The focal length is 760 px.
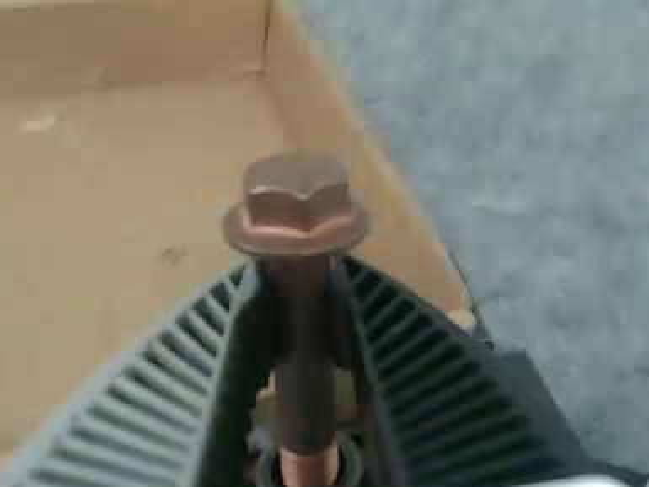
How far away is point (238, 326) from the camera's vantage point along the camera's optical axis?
4.17 inches

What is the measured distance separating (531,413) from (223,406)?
0.036 m

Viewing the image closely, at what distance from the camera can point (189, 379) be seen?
0.318 feet

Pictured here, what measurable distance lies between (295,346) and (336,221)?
22mm

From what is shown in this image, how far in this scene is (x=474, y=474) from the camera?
0.083m

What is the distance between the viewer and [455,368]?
9.5cm

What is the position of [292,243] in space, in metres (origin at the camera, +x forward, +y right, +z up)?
(0.109, -0.005, 0.000)

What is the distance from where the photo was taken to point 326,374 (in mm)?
129

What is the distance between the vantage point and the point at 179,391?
95 millimetres

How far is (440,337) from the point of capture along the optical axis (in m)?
0.102

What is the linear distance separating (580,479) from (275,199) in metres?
0.054

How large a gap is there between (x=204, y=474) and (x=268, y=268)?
0.035 metres

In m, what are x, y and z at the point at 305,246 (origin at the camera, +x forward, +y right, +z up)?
(0.109, -0.003, 0.000)

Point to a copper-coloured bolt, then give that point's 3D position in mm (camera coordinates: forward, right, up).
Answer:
(299, 214), at (109, -4, 4)

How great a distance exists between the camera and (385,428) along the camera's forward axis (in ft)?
0.293
